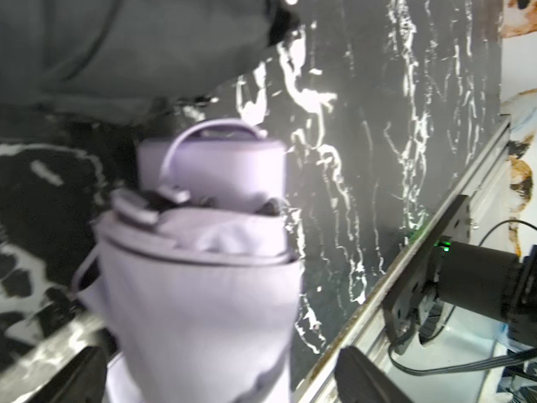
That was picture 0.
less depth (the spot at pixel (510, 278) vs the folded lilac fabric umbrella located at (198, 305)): The folded lilac fabric umbrella located at (198, 305)
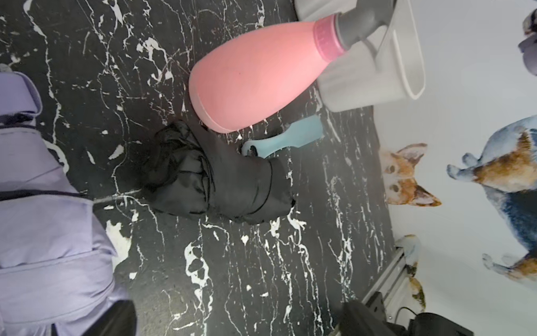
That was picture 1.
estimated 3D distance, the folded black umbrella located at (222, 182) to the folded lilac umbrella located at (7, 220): 13.1 centimetres
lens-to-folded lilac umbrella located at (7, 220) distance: 11.7 centimetres
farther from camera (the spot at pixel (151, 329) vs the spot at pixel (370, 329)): The spot at pixel (151, 329)
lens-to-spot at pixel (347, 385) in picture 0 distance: 9.5 centimetres
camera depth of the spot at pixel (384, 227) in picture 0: 26.9 centimetres
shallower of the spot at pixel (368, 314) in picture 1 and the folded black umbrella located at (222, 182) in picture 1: The spot at pixel (368, 314) in picture 1
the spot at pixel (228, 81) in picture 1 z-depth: 23.5 centimetres
